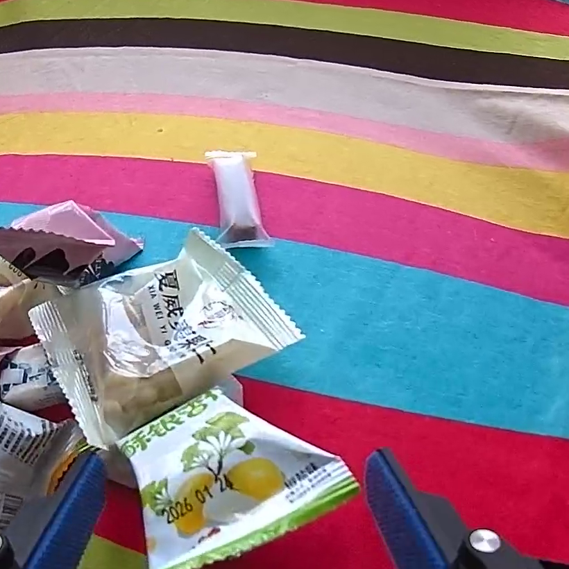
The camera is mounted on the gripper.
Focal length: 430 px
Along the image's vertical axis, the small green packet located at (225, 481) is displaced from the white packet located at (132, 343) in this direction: down.
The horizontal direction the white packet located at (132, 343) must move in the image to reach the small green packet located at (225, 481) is right.
